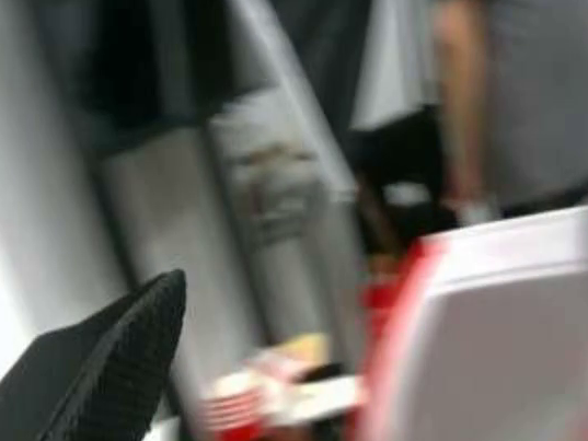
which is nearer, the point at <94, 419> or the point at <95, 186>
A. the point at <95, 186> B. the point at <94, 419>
B. the point at <94, 419>
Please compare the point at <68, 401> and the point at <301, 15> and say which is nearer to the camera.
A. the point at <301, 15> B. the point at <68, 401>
B. the point at <68, 401>
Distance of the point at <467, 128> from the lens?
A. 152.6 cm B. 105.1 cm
B. 105.1 cm
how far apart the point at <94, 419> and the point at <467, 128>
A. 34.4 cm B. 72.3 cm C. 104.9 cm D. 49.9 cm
C. 104.9 cm
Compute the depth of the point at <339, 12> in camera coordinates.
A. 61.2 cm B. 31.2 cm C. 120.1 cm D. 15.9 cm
C. 120.1 cm
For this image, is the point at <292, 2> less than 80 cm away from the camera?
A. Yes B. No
B. No
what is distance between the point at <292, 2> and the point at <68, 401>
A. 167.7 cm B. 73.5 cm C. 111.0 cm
C. 111.0 cm
